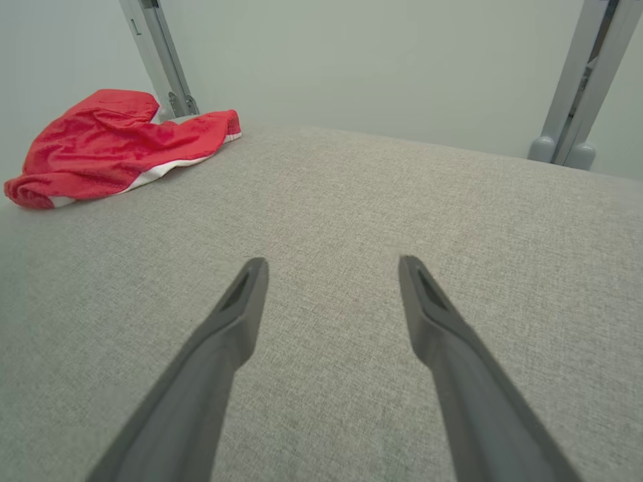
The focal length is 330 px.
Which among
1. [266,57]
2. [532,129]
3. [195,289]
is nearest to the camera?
[195,289]

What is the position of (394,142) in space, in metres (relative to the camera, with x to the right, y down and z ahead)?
(0.089, -0.121, 0.405)

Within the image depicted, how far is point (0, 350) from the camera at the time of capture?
23.2 centimetres

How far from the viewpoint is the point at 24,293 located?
0.266 m

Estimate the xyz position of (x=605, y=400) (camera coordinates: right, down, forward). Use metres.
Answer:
(0.141, 0.079, 0.159)

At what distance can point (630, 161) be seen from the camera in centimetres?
57.4

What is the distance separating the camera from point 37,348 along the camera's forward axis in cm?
22.7

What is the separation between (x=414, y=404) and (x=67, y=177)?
38.9 centimetres

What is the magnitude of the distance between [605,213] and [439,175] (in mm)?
136

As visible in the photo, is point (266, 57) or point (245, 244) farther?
point (266, 57)

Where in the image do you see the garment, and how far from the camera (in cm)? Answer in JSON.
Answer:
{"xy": [107, 144], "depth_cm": 39.5}

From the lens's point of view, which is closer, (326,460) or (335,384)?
(326,460)

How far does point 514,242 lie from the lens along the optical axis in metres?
0.240

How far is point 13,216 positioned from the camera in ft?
1.187

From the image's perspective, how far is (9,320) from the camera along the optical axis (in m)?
0.249

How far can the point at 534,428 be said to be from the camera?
0.188 ft

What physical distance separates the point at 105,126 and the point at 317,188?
0.284 metres

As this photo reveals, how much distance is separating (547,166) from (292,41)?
2.100ft
